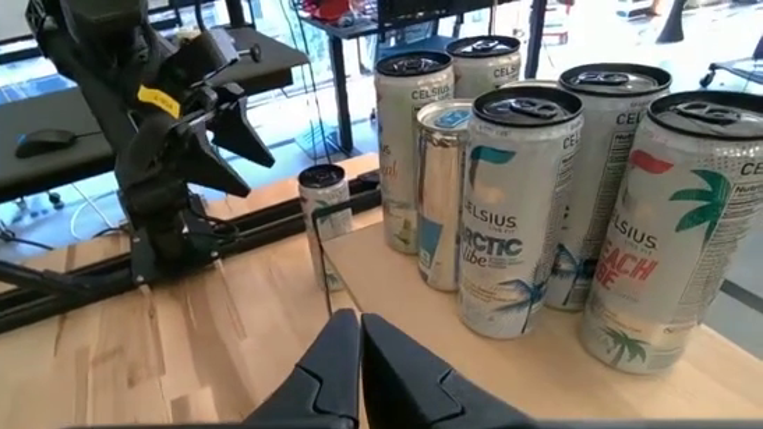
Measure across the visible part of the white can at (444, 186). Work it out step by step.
True size ≈ 13.9 cm
Endpoints: (444, 100), (444, 290)
Apparent size = 290 − 100 = 190 px
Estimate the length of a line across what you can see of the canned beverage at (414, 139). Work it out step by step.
True size ≈ 15.9 cm
Endpoints: (414, 52), (414, 252)
Apparent size = 252 − 52 = 200 px
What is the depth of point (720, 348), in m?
0.283
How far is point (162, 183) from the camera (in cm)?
57.8
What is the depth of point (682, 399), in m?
0.261
